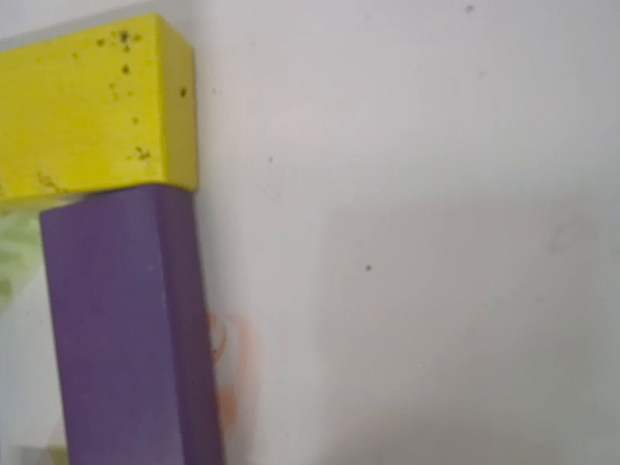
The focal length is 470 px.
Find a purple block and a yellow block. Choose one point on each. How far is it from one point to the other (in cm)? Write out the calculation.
Purple block: pixel (122, 240), depth ~ 8.9 cm
Yellow block: pixel (20, 127), depth ~ 9.7 cm
Gap across the image ~ 3.2 cm
Depth gap = 9.7 - 8.9 = 0.8 cm
Distance = sqrt(gap across the image**2 + depth gap**2) = sqrt(3.2**2 + 0.8**2) = 3.3 cm
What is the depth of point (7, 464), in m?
0.124
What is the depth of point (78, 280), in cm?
9.3
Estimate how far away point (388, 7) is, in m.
0.084
